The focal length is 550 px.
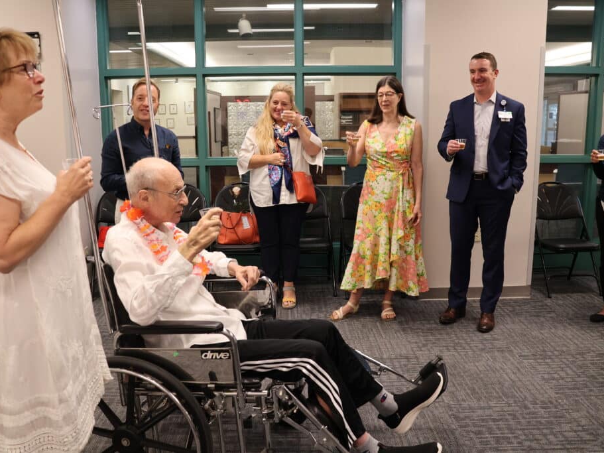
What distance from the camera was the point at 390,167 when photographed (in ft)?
12.8

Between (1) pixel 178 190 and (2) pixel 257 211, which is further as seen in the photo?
(2) pixel 257 211

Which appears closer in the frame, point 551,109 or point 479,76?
point 479,76

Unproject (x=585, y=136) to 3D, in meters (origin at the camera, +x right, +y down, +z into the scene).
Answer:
(2.55, -0.81, 5.05)

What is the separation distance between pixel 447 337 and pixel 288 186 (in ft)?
4.99

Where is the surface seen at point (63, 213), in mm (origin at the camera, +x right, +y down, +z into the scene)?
(-580, -32, 1332)

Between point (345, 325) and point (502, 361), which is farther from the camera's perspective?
point (345, 325)

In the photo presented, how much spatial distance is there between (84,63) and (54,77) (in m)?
0.40

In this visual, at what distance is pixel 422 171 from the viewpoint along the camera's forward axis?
400cm

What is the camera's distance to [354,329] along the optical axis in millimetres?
3771

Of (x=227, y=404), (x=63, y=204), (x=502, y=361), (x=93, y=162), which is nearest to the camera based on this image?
(x=63, y=204)

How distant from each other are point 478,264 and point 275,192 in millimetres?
1683

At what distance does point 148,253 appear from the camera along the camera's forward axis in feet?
6.45

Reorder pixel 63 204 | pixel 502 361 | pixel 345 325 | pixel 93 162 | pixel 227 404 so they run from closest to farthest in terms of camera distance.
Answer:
pixel 63 204 → pixel 227 404 → pixel 502 361 → pixel 345 325 → pixel 93 162

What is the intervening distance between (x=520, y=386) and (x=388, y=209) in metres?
1.48

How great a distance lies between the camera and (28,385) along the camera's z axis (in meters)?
1.36

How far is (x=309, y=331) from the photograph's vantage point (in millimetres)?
2175

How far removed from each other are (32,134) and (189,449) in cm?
326

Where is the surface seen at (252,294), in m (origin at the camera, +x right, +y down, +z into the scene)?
(-0.22, 0.30, 2.41)

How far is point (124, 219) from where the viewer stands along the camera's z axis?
6.65ft

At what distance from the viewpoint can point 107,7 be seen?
15.9 ft

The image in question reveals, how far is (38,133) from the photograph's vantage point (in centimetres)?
425

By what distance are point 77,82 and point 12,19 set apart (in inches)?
24.3
